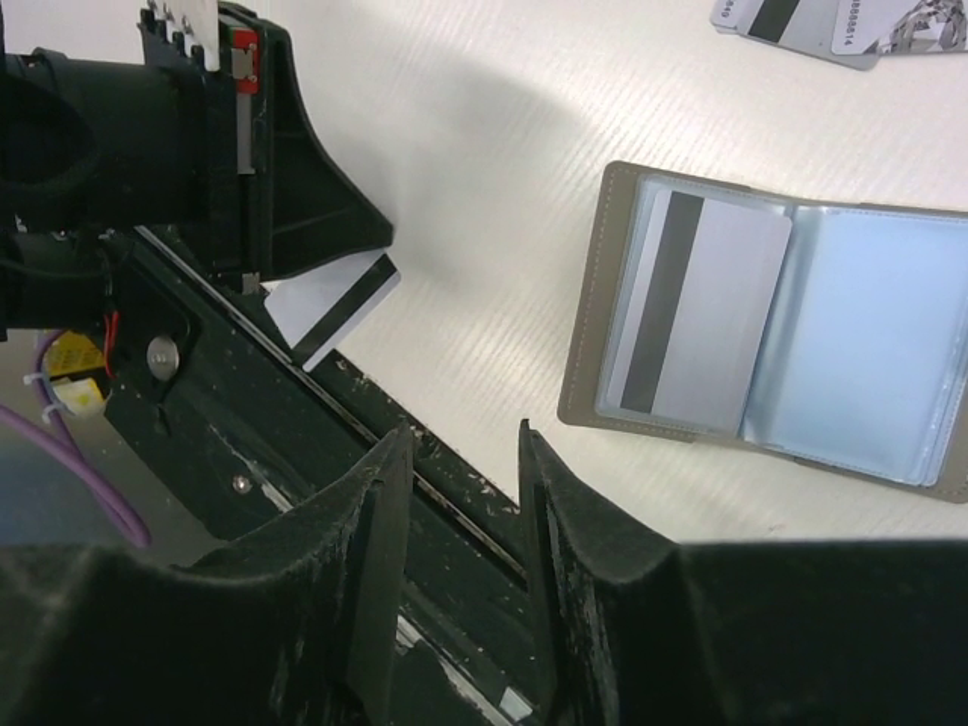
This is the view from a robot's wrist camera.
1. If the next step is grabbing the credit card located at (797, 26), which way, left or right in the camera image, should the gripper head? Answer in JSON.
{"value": "right"}
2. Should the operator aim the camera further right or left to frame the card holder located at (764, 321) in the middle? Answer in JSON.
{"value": "right"}
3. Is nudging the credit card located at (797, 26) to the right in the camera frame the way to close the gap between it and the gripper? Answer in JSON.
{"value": "no"}
